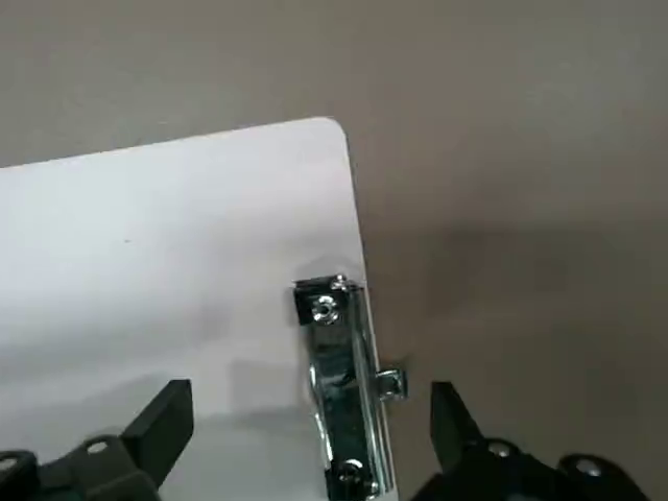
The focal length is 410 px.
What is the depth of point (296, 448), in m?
0.176
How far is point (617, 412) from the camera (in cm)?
17.8
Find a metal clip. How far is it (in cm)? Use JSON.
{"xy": [349, 385], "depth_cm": 16.5}
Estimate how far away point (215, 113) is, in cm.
15.8
